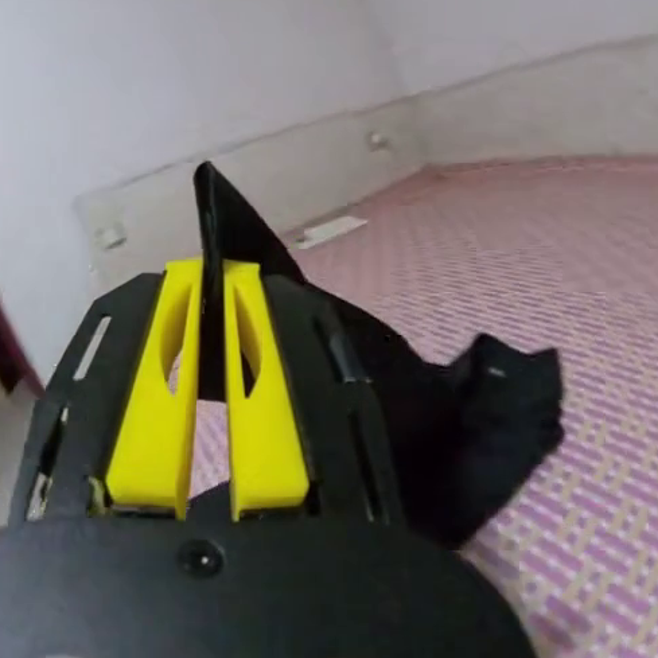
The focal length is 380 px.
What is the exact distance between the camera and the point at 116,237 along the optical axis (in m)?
1.421

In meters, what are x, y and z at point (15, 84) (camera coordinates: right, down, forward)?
(-1.243, -1.003, 0.978)

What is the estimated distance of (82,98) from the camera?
1172 millimetres

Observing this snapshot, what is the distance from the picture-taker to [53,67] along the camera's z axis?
1053mm

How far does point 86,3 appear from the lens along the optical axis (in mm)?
1036

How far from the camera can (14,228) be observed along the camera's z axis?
45.32 inches

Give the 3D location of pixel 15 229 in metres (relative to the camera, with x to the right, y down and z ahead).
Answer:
(-1.262, -0.378, 1.156)

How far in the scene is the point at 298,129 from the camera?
1794 millimetres

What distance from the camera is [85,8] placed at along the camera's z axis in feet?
3.418

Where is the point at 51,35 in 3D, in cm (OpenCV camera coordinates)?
(-111.0, -125.2, 99.9)

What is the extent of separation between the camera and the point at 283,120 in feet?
5.699

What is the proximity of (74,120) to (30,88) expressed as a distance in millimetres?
258

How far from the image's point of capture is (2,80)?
93.6 centimetres
